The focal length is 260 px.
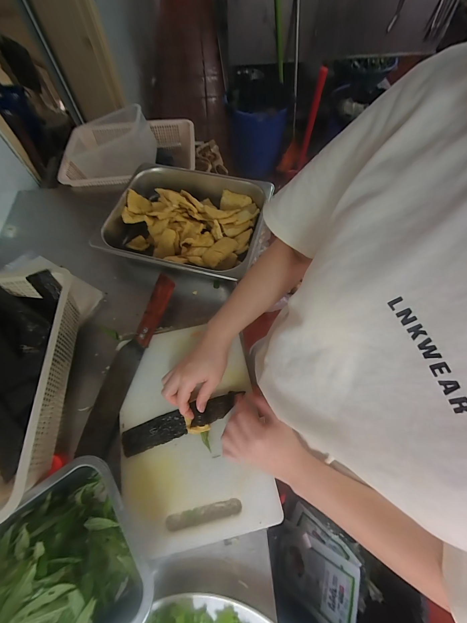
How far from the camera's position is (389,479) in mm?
186

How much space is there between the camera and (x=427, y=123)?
0.164 m

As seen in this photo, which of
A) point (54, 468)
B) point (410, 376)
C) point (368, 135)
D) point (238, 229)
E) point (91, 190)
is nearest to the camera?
point (410, 376)

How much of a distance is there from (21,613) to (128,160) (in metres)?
0.879

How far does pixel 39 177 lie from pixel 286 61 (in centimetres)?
156.8

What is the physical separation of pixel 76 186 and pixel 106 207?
0.097 m

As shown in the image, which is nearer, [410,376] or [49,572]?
[410,376]

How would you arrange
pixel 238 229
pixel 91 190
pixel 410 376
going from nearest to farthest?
pixel 410 376, pixel 238 229, pixel 91 190

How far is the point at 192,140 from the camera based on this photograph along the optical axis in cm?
78.3

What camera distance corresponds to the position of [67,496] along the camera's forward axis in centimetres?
35.4

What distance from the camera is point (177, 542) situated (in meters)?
0.346

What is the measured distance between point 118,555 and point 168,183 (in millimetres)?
682

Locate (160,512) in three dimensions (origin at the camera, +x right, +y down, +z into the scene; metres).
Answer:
(-0.100, 0.278, 0.358)

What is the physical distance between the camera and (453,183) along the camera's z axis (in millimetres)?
156

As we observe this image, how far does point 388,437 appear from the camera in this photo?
190mm

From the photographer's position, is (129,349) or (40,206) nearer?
(129,349)

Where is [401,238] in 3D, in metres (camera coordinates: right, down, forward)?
(0.113, -0.049, 0.174)

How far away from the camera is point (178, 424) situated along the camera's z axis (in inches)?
15.95

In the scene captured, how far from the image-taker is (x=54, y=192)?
631mm

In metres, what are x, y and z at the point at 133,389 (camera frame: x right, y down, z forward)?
(-0.164, 0.128, 0.425)

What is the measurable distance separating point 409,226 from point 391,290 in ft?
0.142

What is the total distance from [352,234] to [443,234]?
0.186 feet

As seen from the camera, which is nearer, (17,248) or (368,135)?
(368,135)
